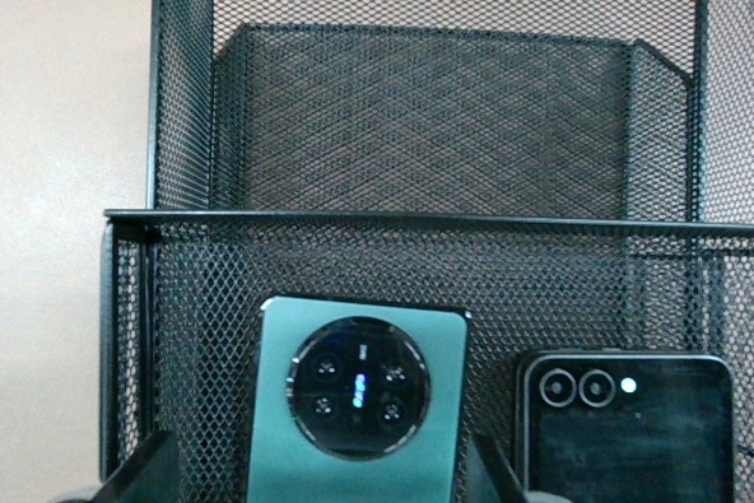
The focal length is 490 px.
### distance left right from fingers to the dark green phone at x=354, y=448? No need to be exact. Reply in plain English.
Roughly 0.01 metres right.

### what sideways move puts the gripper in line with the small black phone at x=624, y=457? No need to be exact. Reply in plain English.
My estimate is 0.10 metres right.

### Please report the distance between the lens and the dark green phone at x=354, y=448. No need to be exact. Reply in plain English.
Depth: 0.16 metres.

